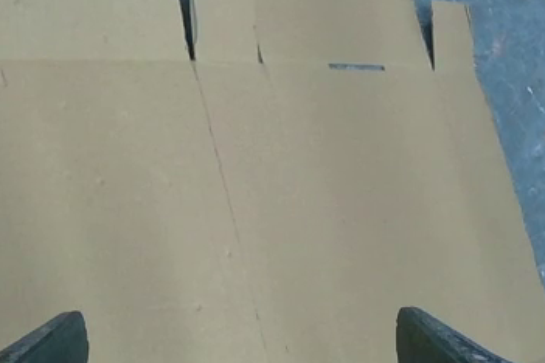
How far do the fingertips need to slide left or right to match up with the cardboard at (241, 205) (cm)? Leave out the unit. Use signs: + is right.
+0.3
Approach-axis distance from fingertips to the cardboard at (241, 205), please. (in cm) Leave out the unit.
16.9
